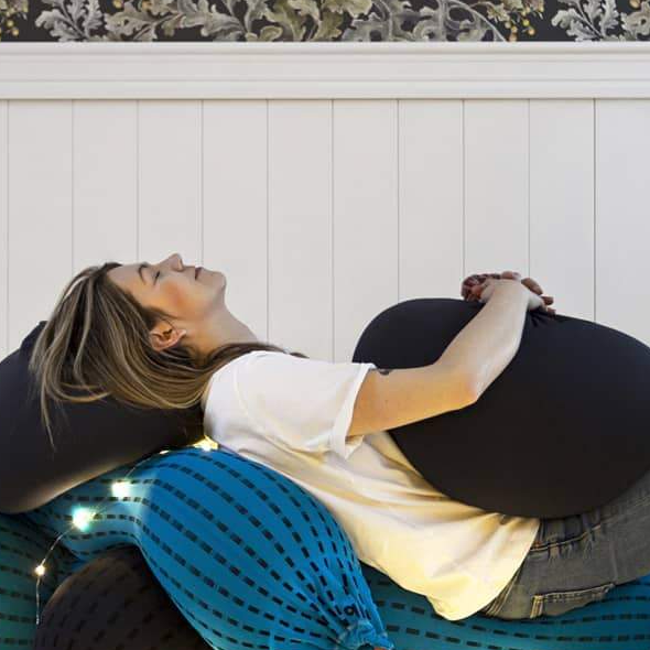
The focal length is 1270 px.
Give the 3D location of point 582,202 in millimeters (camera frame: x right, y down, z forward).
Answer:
(522, -249, 2575)

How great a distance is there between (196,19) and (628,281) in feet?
3.37

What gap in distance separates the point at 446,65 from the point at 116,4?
68 centimetres

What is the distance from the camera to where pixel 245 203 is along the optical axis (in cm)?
259

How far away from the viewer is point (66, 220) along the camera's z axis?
2.60 metres

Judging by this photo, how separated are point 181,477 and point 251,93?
106 centimetres

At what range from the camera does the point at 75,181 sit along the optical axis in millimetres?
2594

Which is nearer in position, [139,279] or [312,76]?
[139,279]

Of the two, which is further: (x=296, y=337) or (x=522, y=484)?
(x=296, y=337)

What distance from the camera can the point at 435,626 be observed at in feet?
5.93

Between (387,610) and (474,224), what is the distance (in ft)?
3.30

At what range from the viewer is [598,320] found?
102 inches

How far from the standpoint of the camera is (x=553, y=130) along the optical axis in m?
2.56

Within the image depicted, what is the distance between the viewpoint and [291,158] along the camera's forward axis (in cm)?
258

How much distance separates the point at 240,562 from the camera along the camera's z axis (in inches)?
64.8

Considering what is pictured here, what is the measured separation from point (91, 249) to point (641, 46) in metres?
1.18

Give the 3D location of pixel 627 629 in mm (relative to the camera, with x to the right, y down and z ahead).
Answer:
(437, 440, 1859)

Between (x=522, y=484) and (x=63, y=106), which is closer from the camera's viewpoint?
(x=522, y=484)

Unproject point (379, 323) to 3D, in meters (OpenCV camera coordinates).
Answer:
(0.08, 0.00, 1.91)

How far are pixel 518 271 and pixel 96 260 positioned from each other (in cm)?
86

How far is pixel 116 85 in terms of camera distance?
2564 mm
